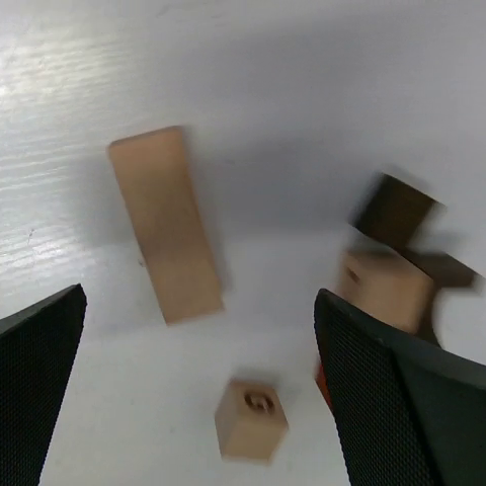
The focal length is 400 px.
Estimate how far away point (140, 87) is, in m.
0.170
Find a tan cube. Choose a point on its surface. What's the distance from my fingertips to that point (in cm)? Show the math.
Where the fingertips would meet: at (197, 292), depth ≈ 14.9 cm
Tan cube: at (251, 424), depth ≈ 21.1 cm
Forward = object depth − fingertip depth = 21.1 − 14.9 = 6.2 cm
Right of the fingertips ≈ 2.6 cm
Down from the fingertips ≈ 7.8 cm
Total distance = √(forward² + right² + down²) = √(6.2² + 2.6² + 7.8²) = 10.3 cm
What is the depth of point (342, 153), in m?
0.192
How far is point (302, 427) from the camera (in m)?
0.258
